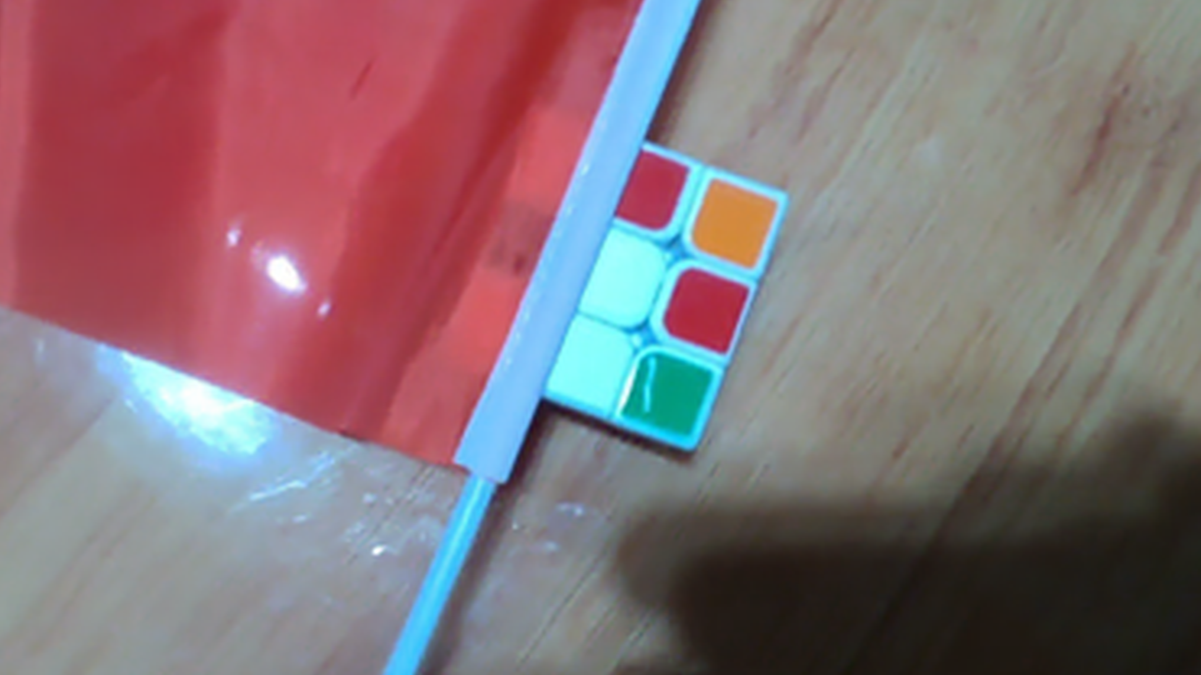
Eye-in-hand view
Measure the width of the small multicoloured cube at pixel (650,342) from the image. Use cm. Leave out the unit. 3.1
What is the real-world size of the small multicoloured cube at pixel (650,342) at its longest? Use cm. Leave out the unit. 5.4
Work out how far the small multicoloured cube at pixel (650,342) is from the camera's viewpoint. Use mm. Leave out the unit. 295
